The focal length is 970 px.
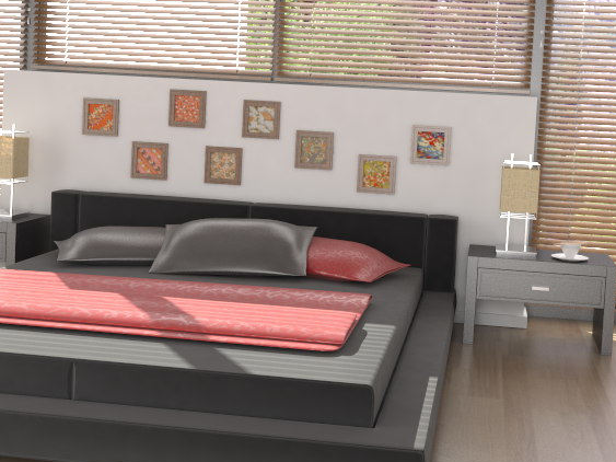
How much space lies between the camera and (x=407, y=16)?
5218mm

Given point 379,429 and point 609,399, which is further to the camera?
point 609,399

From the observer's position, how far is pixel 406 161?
16.6ft

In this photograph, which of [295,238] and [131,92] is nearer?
[295,238]

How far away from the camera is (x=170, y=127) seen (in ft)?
17.3

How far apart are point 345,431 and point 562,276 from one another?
2.06m

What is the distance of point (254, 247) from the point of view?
444cm

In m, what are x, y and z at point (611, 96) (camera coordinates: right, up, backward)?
(1.62, 0.72, -5.08)

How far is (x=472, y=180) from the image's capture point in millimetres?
4999

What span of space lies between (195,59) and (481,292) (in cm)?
215

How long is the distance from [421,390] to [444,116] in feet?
6.85

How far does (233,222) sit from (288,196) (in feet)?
2.21

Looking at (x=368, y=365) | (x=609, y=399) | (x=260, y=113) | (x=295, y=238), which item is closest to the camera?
(x=368, y=365)

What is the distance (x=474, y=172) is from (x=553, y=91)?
2.18ft

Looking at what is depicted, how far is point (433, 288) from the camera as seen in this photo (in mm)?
4919

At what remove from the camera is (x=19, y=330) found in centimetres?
335

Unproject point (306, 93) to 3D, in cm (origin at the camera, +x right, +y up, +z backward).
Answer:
(-1, 73, -510)

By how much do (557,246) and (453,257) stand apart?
73cm

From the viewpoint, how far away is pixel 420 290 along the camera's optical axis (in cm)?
473

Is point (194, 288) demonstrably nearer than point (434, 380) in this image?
No

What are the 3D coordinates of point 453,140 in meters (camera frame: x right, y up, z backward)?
(0.76, 0.47, -4.99)

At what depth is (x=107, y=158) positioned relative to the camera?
5.35 m

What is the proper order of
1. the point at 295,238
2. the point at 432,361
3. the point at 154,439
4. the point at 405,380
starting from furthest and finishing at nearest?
the point at 295,238, the point at 432,361, the point at 405,380, the point at 154,439
